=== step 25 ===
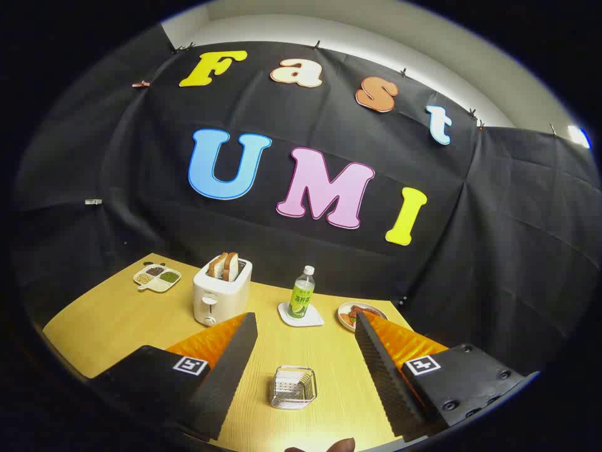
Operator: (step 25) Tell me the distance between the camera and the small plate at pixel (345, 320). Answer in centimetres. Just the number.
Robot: 63.5
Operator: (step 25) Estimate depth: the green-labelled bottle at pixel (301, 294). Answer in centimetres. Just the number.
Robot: 59.2
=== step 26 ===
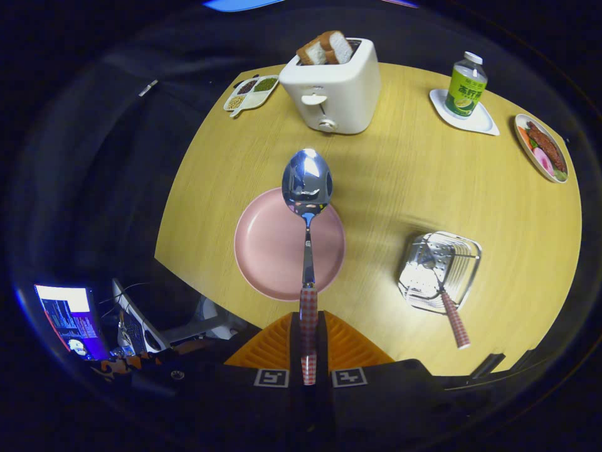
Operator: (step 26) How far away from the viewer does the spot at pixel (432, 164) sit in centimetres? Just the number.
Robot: 28.5
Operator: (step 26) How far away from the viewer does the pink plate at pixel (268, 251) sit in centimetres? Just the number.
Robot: 36.4
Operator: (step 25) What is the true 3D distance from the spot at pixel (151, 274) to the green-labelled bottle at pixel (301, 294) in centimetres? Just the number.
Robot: 58.3
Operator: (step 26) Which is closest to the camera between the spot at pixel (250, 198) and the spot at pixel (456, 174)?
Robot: spot at pixel (456, 174)
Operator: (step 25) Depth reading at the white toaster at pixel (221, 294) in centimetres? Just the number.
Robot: 44.7
